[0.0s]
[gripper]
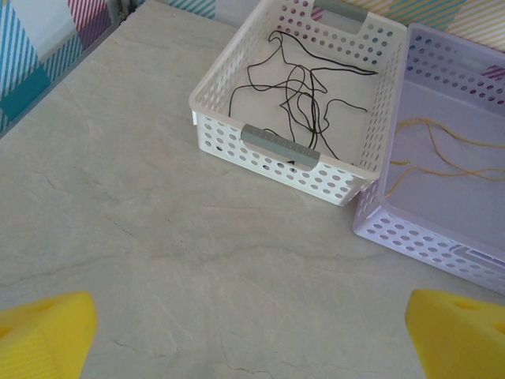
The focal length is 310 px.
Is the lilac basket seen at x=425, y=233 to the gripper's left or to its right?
Right.
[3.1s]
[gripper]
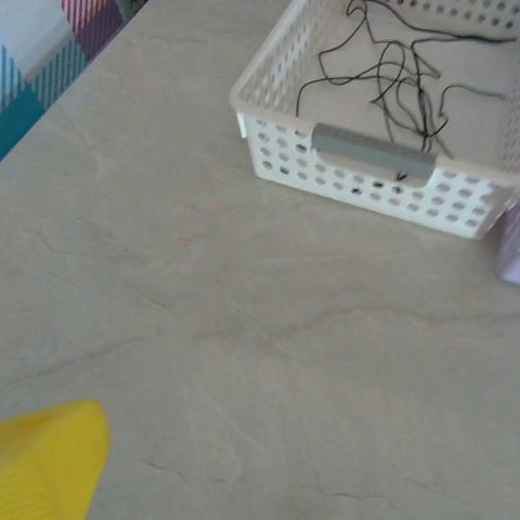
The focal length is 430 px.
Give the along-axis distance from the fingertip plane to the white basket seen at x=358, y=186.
The white basket seen at x=358, y=186 is 24.2 centimetres ahead.
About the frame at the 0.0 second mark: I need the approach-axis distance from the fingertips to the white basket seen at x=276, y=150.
22.2 centimetres from the fingertips.
